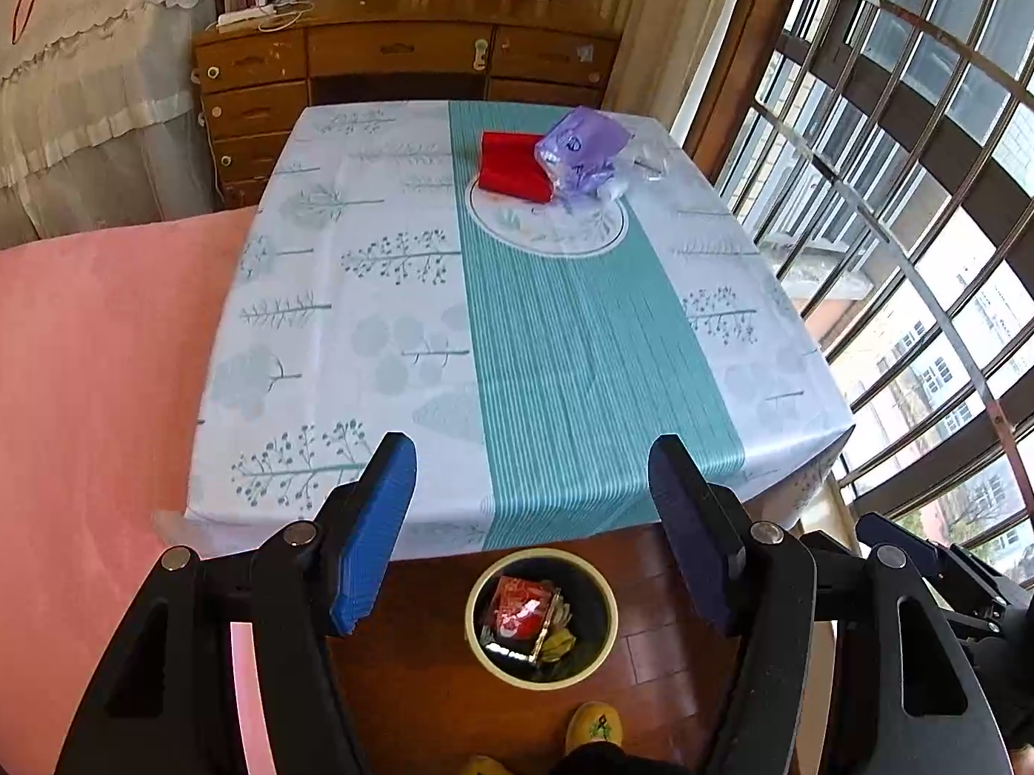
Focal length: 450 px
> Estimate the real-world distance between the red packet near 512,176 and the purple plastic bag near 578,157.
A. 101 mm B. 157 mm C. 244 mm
A.
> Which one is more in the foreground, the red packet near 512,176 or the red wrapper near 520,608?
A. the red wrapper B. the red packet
B.
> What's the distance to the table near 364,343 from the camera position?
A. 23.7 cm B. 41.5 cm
B.
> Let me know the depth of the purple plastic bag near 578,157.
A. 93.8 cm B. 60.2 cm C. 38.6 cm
B.
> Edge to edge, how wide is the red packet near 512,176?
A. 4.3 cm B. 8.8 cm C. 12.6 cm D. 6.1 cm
B.
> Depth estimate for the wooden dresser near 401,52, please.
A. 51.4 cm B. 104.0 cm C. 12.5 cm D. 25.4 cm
B.
